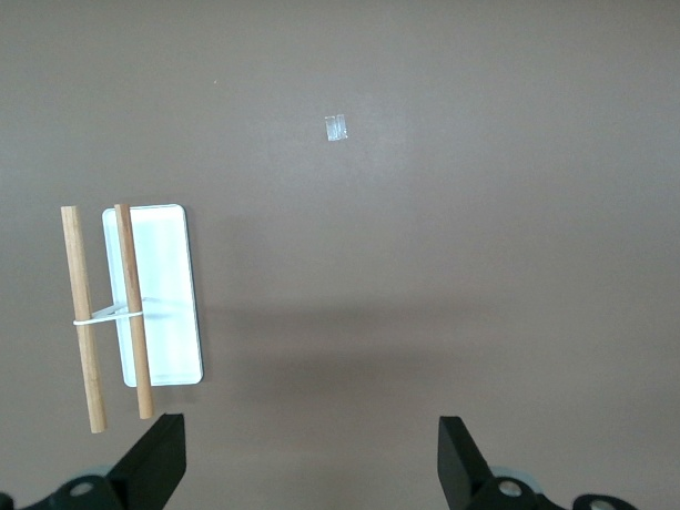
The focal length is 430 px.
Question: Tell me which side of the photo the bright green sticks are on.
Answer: Left side, but they're tan, not green.

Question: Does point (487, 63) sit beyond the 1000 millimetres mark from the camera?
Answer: No.

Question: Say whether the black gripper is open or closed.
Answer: The gripper is open, with its two fingers spread apart.

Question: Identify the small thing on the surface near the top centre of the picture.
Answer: A small, shiny, clear square, like a piece of tape

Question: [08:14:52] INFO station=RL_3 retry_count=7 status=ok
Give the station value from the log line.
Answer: RL_3

